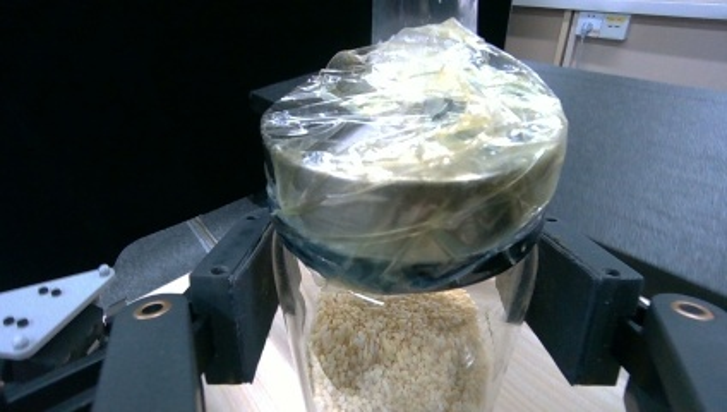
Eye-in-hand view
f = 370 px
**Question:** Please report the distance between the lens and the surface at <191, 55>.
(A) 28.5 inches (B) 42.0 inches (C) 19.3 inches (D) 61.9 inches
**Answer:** B

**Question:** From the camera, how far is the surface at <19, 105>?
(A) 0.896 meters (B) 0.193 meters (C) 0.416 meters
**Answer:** A

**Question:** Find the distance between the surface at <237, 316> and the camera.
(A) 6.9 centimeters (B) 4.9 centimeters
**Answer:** A

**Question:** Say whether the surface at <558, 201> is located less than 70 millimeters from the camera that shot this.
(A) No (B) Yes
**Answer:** A

